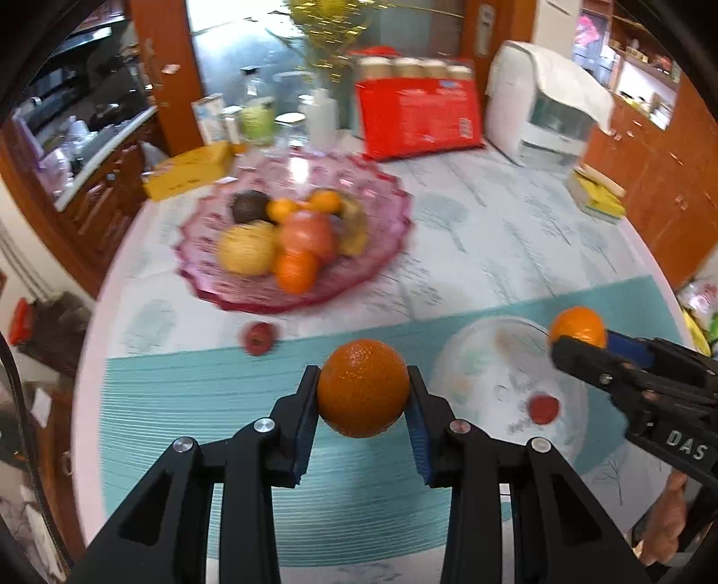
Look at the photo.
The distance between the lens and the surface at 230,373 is 25.9cm.
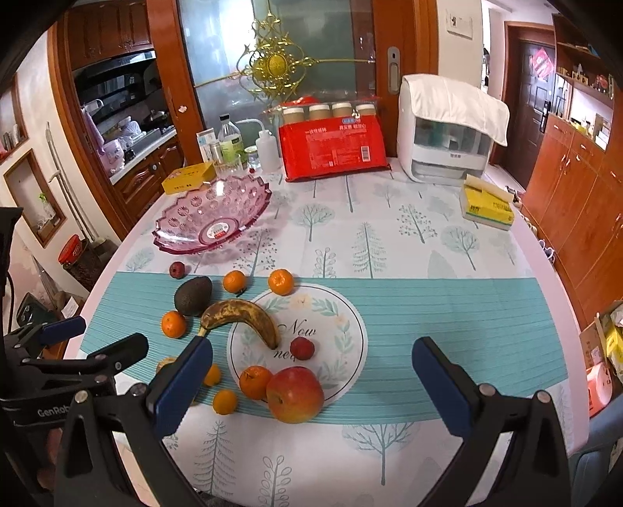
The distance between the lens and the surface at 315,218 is 50.6cm.
